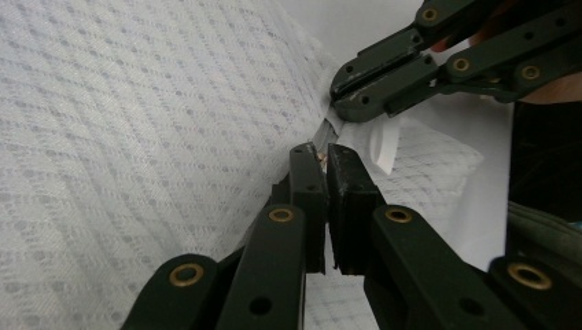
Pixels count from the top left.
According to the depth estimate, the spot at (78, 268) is 8 centimetres from the camera.
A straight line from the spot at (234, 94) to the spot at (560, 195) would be 37 centimetres long.
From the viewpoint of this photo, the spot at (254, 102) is 12 centimetres away.
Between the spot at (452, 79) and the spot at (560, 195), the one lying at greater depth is the spot at (560, 195).
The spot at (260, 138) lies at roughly 12 centimetres from the camera.
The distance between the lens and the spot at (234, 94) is 12 centimetres.
